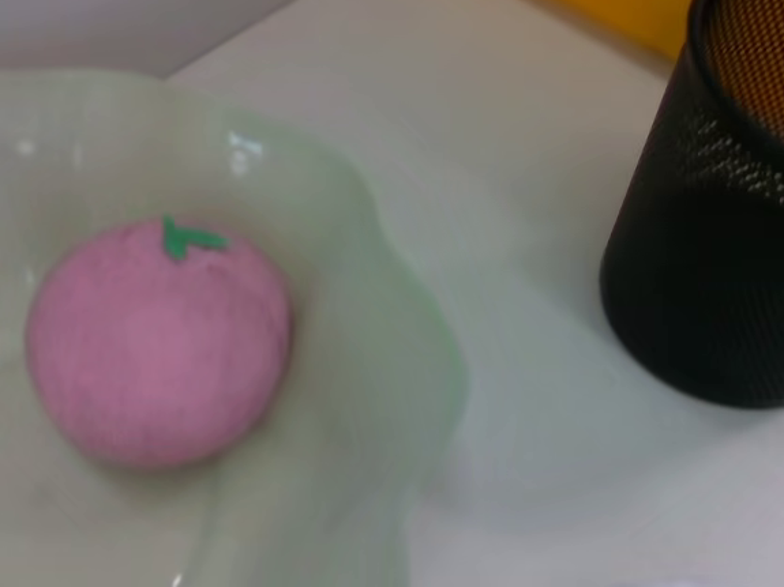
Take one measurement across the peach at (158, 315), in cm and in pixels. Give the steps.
Actual span: about 6.2 cm
Edge pixels: (158, 218), (158, 469)
Apparent span = 469 - 218 = 251 px
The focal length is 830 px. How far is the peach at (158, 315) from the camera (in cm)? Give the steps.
Depth = focal length * actual span / apparent span = 830 * 6.2 / 251 = 20.5 cm
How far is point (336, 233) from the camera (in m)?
0.223
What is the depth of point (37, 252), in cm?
25.3
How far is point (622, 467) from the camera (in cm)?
23.5
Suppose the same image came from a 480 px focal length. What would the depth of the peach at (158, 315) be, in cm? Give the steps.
Depth = focal length * actual span / apparent span = 480 * 6.2 / 251 = 11.9 cm
